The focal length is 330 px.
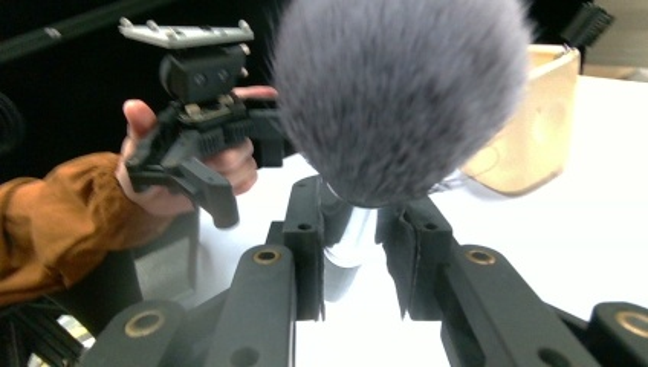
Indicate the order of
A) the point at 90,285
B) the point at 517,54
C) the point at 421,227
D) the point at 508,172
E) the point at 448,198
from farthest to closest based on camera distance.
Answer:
the point at 90,285
the point at 448,198
the point at 508,172
the point at 421,227
the point at 517,54

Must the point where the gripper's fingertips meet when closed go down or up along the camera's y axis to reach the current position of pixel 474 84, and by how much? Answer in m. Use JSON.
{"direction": "up", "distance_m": 0.022}

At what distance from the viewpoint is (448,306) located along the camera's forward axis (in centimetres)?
7.0

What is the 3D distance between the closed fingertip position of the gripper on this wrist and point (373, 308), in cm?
16.5

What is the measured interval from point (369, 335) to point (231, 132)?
0.578 ft

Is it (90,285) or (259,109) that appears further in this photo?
(90,285)

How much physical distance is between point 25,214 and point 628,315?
0.400 m

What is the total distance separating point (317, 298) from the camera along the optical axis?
0.078 metres

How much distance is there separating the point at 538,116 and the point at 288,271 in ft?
0.895

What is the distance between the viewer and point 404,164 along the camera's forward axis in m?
0.058

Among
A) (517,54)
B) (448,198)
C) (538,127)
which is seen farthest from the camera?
(448,198)

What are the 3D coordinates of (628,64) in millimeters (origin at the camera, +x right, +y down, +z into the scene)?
(1144, -442, 1237)

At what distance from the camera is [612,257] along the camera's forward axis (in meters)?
0.222

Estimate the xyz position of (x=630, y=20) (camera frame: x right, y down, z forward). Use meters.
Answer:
(1.105, -0.584, 1.193)

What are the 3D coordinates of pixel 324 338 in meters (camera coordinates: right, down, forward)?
(0.001, 0.113, 0.240)

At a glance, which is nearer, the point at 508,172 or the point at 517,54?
the point at 517,54

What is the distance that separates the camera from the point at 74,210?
290mm

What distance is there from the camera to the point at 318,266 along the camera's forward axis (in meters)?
0.076

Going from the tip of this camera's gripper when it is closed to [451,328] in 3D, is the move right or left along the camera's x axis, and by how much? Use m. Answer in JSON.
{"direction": "right", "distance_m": 0.018}

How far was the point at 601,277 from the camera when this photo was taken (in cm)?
21.3

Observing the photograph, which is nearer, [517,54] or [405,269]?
[517,54]

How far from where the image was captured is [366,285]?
0.886 ft

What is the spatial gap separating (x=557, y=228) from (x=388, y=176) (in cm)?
26.1

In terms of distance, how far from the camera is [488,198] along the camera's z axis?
31.0 cm

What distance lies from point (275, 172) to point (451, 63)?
1.538 feet

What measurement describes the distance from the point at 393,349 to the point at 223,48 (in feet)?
0.791

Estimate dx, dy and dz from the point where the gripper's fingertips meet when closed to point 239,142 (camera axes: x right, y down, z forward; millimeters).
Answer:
(-74, -38, 147)
